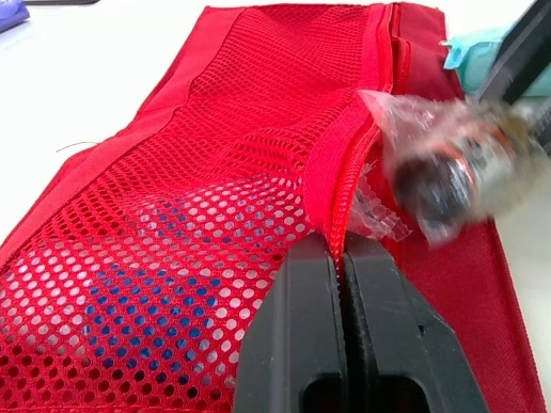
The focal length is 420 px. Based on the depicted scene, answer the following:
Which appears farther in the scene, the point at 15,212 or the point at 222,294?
the point at 15,212

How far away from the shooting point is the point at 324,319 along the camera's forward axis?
0.063m

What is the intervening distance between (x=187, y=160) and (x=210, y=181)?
30 millimetres

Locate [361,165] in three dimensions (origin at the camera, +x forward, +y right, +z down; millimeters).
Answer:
(107, 22, -10)

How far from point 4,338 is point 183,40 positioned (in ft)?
0.845

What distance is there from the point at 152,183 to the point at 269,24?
0.473ft

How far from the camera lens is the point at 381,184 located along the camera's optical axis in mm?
131

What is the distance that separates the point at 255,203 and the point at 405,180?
0.155ft

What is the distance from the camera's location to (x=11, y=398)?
102mm

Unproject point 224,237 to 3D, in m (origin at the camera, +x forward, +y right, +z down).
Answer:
(0.125, -0.015, 0.009)

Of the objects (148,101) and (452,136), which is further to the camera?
(148,101)

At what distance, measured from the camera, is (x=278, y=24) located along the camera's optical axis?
0.256 meters

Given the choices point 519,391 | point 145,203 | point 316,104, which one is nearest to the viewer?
point 519,391

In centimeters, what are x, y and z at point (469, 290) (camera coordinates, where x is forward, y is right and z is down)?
(12.2, 5.8, 2.5)

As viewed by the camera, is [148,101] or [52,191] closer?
[52,191]

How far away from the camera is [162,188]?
158 millimetres

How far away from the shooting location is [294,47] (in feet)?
0.776

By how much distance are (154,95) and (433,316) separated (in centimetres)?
21.1

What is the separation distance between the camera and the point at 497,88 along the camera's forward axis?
6.12 inches

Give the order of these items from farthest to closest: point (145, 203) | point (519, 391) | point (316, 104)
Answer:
point (316, 104), point (145, 203), point (519, 391)

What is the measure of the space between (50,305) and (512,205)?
14.5 centimetres

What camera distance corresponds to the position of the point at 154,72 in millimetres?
276

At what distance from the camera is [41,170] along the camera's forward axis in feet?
0.656
